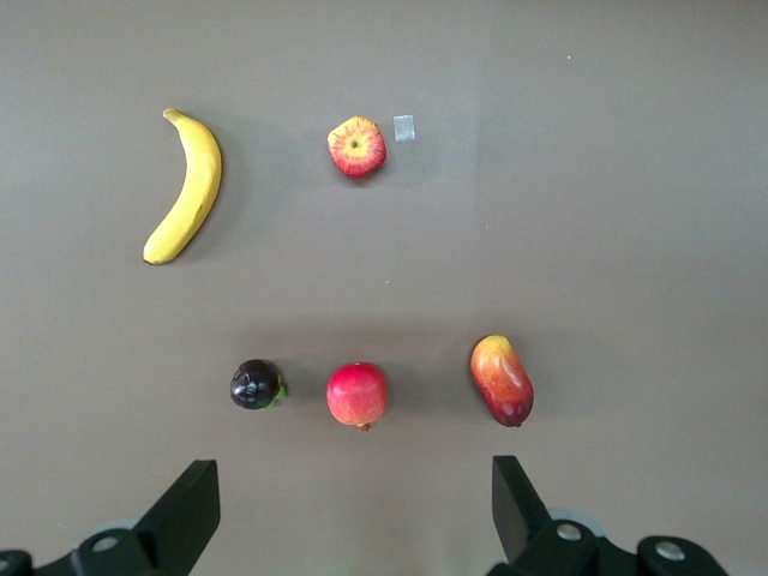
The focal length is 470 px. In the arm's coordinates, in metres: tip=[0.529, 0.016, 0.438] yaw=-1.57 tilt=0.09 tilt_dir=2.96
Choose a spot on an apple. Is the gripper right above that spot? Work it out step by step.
Apple: pixel (359, 147)
Spot straight below the gripper: (385, 282)
Error right in the image ≈ -0.025 m
Error up in the image ≈ 0.162 m
Image right, in the arm's axes = (cos(yaw), sin(yaw)) = (cos(-1.57), sin(-1.57)) = (0.001, -1.000)
Image up, in the arm's axes = (-sin(yaw), cos(yaw)) = (1.000, 0.001)
Move = error right × image right + error up × image up = -0.025 × (0.001, -1.000) + 0.162 × (1.000, 0.001) = (0.162, 0.025) m
Goal = tip + move = (0.529, 0.016) + (0.162, 0.025) = (0.691, 0.041) m
Length of the move = √(0.162² + 0.025²) = 0.164 m
Lined up (within 0.02 m)? 0.164 ≥ 0.02, so no
